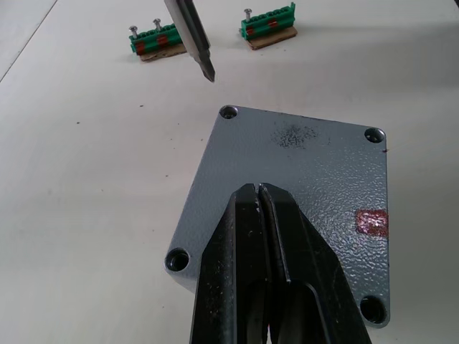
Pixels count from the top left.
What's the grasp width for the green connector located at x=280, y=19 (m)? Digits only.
0.014
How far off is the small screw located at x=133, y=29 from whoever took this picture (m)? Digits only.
0.219
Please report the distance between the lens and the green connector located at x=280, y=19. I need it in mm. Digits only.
230
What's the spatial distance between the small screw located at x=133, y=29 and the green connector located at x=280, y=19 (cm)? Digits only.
11.8
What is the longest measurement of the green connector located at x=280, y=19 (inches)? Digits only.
1.8
